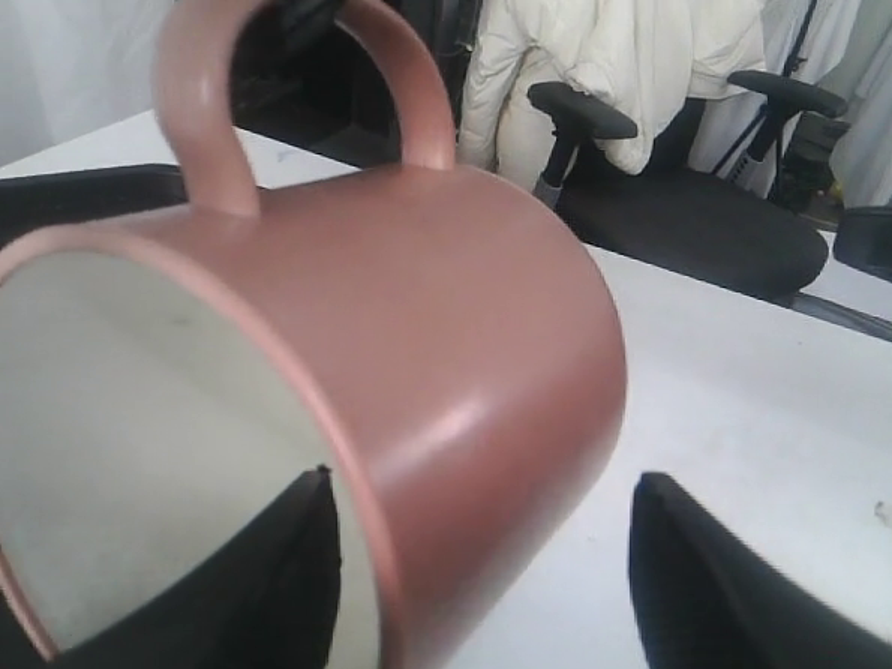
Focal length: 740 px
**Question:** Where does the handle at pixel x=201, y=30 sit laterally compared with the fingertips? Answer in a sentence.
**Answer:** Laterally, the handle at pixel x=201, y=30 lies away from the gripper tips by 1.8 in left.

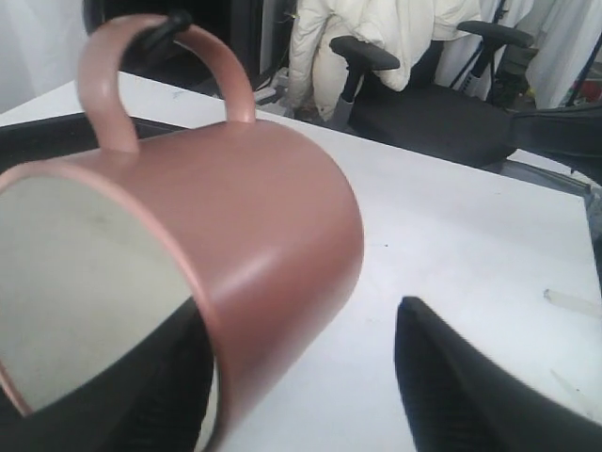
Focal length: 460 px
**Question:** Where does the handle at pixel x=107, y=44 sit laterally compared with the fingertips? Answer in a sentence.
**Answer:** Laterally, the handle at pixel x=107, y=44 lies away from the gripper tips by 1.9 in left.

